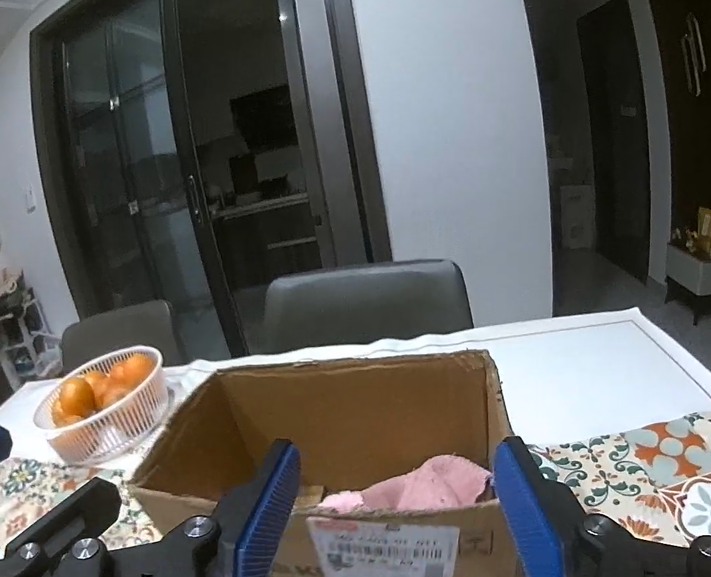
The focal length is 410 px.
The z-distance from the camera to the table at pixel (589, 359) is 1.6 ft.
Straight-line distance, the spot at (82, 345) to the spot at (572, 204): 11.1 ft.
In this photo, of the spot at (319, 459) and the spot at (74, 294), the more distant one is the spot at (74, 294).
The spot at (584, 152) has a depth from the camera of 9.6 ft.
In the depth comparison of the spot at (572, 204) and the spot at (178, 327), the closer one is the spot at (178, 327).
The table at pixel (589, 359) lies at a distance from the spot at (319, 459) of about 1.3 ft.
